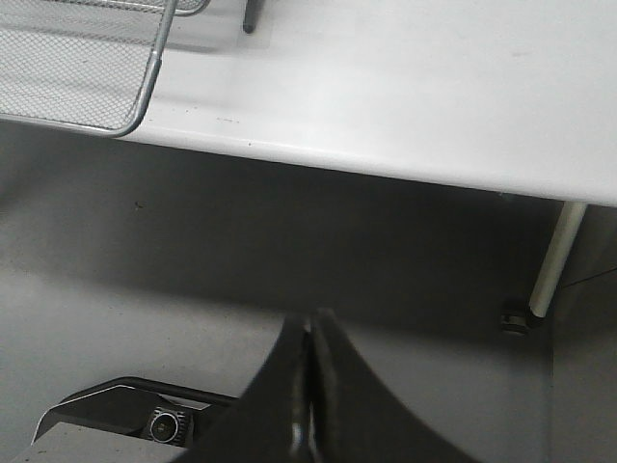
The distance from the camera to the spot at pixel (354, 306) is 101.0 cm.
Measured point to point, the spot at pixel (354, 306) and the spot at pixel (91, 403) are 54.3 cm apart.
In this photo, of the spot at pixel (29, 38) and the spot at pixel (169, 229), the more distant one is the spot at pixel (169, 229).
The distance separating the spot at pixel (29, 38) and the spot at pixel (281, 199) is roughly 69.8 cm.
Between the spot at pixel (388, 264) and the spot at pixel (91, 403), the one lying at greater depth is the spot at pixel (388, 264).
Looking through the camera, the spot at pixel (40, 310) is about 102.4 cm away.
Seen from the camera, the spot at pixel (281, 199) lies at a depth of 108.9 cm.
